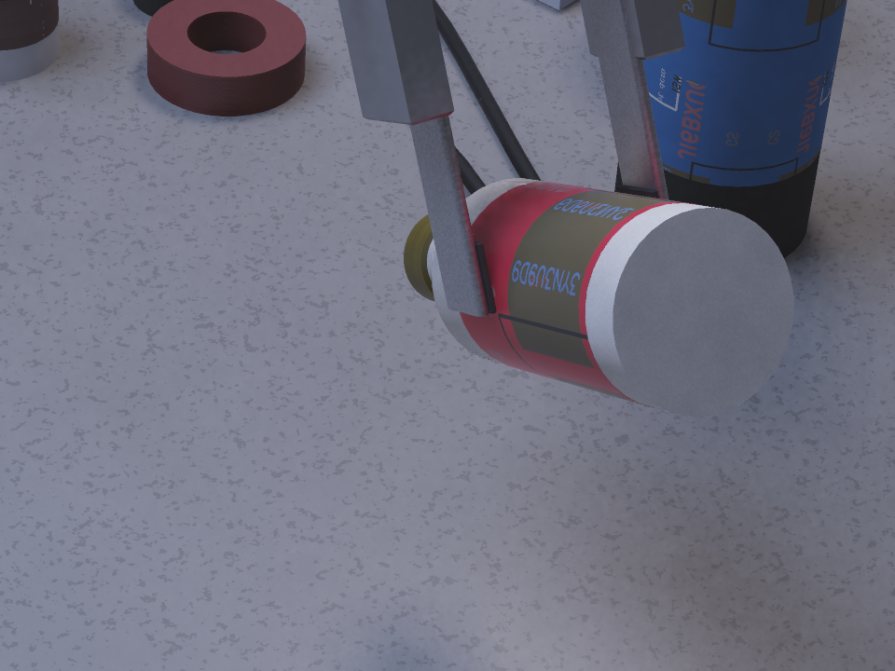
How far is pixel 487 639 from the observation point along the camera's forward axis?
90.2cm

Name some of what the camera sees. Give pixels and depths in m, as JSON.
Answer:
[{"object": "bottle", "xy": [621, 294], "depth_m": 0.739}]

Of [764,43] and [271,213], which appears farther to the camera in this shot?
[271,213]

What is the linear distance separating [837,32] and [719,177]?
68 millimetres

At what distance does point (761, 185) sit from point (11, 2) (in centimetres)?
30.7

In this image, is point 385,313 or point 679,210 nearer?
point 679,210

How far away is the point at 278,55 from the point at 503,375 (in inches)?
7.66

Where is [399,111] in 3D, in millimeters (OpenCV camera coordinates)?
(-13, -62, 780)

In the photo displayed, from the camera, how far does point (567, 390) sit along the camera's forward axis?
3.287 feet

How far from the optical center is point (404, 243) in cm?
106.4

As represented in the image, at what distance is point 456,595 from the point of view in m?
0.917

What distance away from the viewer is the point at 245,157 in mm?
1101

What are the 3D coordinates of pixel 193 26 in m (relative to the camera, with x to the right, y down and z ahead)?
(-0.104, -0.126, 1.143)

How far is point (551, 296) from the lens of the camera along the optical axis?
2.522 ft

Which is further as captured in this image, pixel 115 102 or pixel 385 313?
pixel 115 102

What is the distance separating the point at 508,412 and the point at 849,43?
294 mm

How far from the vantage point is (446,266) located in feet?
2.655

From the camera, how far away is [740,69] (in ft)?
3.295
